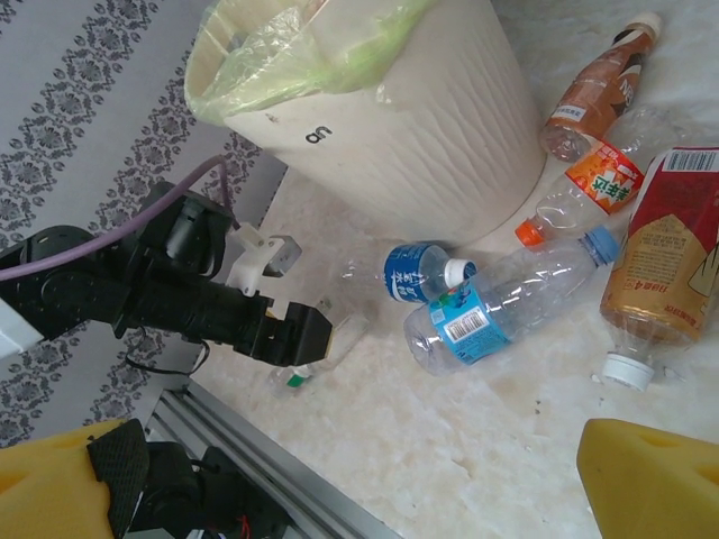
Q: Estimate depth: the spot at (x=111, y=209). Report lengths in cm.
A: ~70.9 cm
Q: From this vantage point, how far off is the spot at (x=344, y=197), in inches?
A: ~16.8 in
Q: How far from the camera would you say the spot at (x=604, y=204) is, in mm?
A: ~379 mm
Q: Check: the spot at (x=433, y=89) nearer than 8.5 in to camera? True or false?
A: False
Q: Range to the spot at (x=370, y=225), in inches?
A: ~24.5 in
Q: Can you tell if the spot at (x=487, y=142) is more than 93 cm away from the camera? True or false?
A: False
